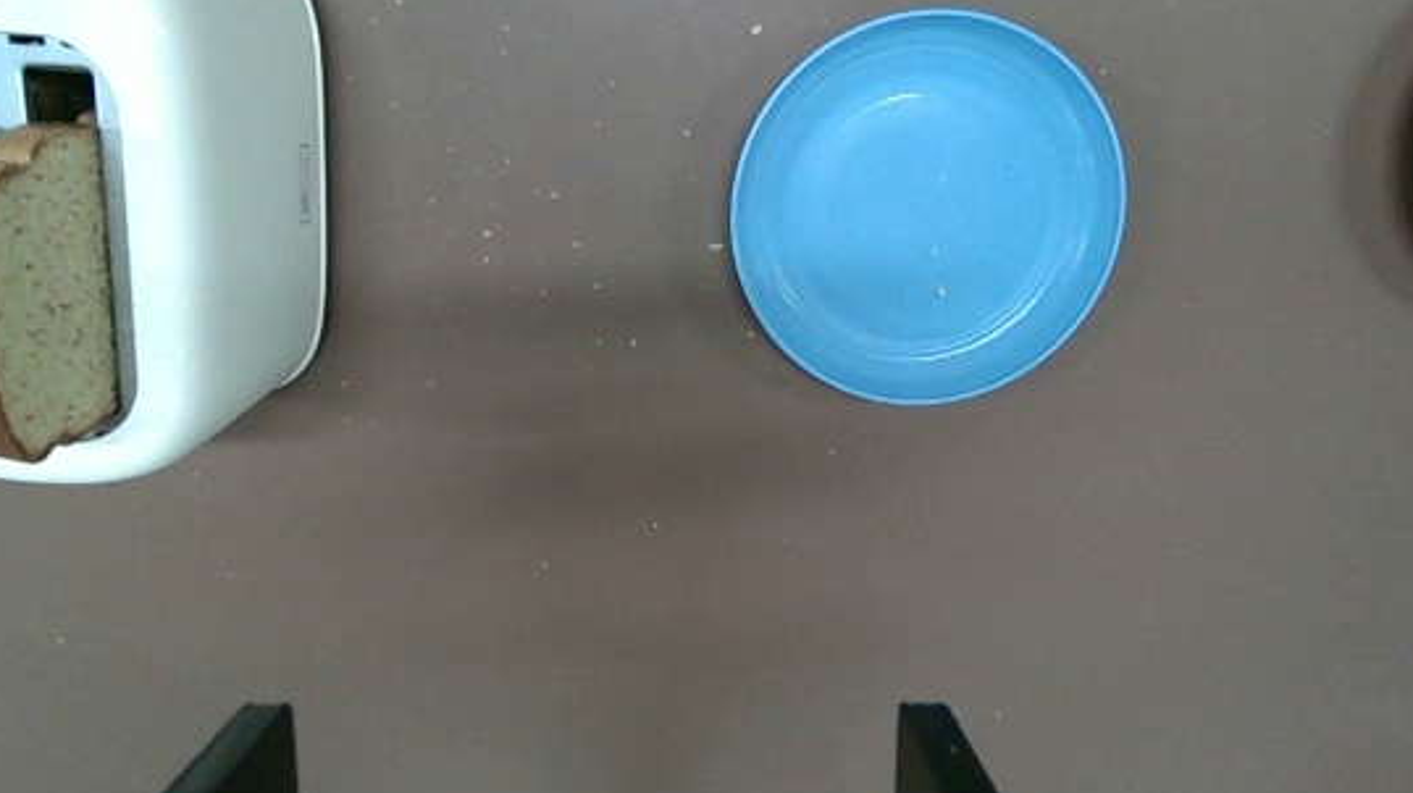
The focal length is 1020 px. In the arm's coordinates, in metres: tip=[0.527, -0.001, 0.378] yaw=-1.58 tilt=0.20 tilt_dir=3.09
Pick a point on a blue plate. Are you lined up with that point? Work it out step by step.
Blue plate: at (928, 190)
Where the gripper would land: (650, 251)
Offset right in the picture: about 0.143 m
Offset up in the picture: about 0.030 m
Picture right, in the arm's axes = (cos(yaw), sin(yaw)) = (cos(-1.58), sin(-1.58)) = (-0.009, -1.000)
Picture up, in the arm's axes = (-sin(yaw), cos(yaw)) = (1.000, -0.009)
Move = offset right * picture right + offset up * picture up = 0.143 * (-0.009, -1.000) + 0.030 * (1.000, -0.009) = (0.029, -0.143) m
Target = tip + move = (0.527, -0.001) + (0.029, -0.143) = (0.556, -0.144) m
Length of the move = sqrt(0.029^2 + (-0.143)^2) = 0.146 m
Lined up (within 0.02 m)? 0.146 >= 0.02, so no
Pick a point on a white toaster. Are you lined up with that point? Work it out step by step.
White toaster: at (22, 1)
Where the gripper would land: (650, 251)
Offset right in the picture: about -0.210 m
Offset up in the picture: about 0.124 m
Picture right, in the arm's axes = (cos(yaw), sin(yaw)) = (cos(-1.58), sin(-1.58)) = (-0.009, -1.000)
Picture up, in the arm's axes = (-sin(yaw), cos(yaw)) = (1.000, -0.009)
Move = offset right * picture right + offset up * picture up = -0.210 * (-0.009, -1.000) + 0.124 * (1.000, -0.009) = (0.126, 0.209) m
Target = tip + move = (0.527, -0.001) + (0.126, 0.209) = (0.653, 0.208) m
Length of the move = sqrt(0.126^2 + 0.209^2) = 0.244 m
Lined up (within 0.02 m)? 0.244 >= 0.02, so no
